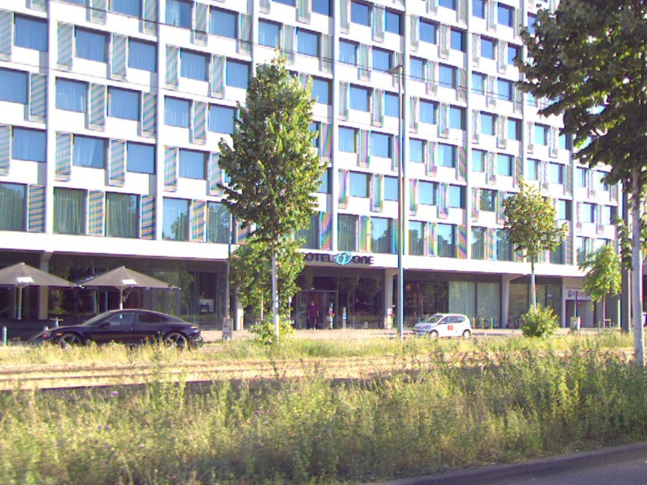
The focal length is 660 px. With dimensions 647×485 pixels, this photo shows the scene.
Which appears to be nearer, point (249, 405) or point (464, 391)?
point (249, 405)

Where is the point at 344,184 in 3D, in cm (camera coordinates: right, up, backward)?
(140, 362, -4419)

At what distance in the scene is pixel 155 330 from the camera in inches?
665

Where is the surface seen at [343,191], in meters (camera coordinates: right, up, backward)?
(1.37, 3.22, -44.13)

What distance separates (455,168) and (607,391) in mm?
43166

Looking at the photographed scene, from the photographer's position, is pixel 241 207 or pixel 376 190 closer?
pixel 241 207

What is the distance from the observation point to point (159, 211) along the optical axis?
37.9 metres

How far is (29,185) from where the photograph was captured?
3473cm

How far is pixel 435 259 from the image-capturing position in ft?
155

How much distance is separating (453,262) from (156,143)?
22515 mm

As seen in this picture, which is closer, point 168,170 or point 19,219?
point 19,219

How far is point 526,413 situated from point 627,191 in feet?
12.2

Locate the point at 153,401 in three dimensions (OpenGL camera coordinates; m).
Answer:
(-1.96, -1.76, -7.52)

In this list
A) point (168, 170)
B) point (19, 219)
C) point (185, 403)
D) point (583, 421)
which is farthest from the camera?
point (168, 170)

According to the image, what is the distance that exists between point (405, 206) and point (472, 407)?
133 feet

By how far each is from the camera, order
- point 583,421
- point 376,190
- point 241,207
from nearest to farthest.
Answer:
point 583,421 → point 241,207 → point 376,190

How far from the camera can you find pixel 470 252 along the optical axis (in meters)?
49.6

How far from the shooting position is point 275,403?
23.6 ft

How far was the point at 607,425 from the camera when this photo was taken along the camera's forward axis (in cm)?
665

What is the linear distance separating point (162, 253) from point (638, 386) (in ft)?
117

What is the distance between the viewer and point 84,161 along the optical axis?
1431 inches

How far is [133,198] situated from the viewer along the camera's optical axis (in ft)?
123

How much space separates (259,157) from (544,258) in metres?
40.5
